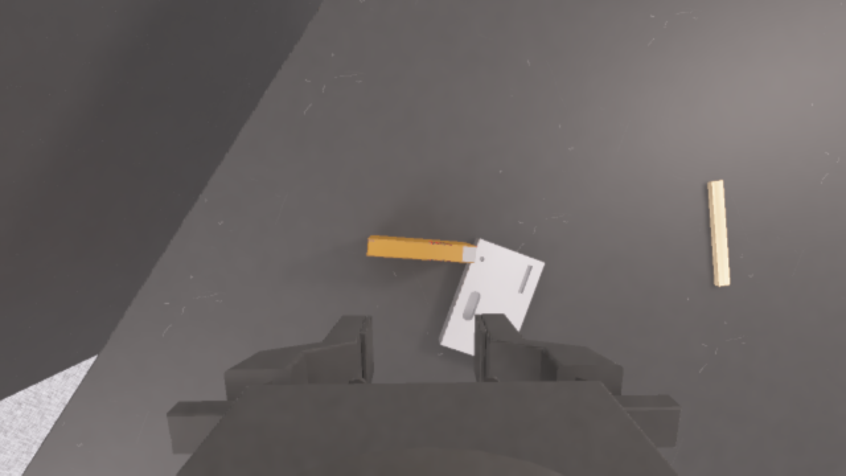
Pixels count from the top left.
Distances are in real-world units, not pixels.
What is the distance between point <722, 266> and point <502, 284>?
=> 19.6 centimeters.
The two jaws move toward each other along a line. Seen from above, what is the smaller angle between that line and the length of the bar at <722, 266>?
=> 83 degrees.
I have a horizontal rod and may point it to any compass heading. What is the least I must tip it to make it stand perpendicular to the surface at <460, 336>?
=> 90 degrees.
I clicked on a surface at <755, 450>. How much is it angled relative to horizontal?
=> 0 degrees.
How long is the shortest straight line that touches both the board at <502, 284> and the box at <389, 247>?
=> 0.5 centimeters.
